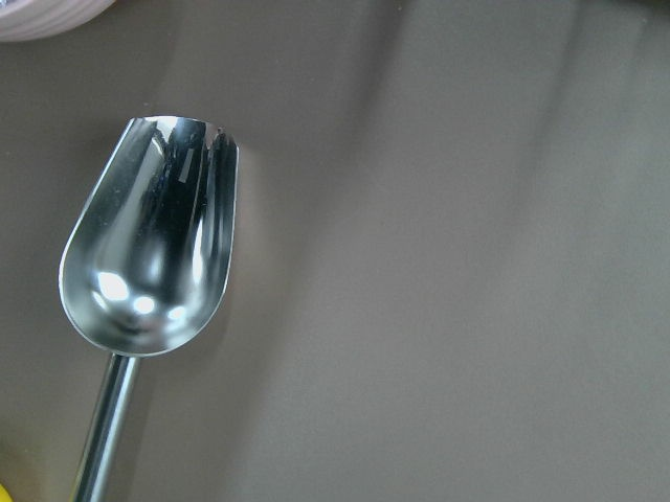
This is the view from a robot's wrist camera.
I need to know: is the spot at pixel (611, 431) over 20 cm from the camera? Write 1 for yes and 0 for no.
1

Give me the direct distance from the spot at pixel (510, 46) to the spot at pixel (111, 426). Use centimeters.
32.4 cm

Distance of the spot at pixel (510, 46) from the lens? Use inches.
11.6 in

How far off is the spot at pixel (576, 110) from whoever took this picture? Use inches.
11.6 in

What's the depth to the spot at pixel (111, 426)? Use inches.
10.8 in

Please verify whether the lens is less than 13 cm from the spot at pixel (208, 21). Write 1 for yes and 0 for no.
0

